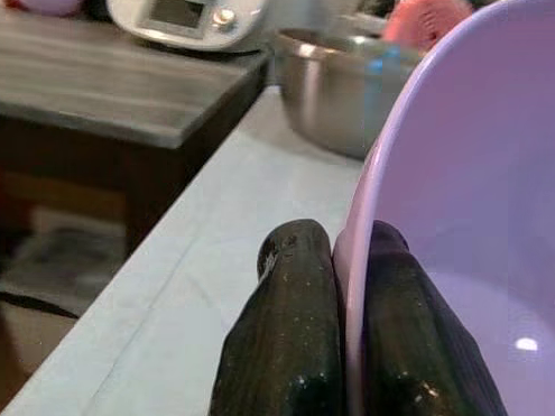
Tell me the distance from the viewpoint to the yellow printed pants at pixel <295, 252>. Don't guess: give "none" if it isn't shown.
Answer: none
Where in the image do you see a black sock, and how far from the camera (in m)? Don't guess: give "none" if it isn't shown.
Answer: none
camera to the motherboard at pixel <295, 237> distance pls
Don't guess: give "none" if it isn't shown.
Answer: none
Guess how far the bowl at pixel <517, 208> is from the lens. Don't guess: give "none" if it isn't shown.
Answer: 0.130 metres.
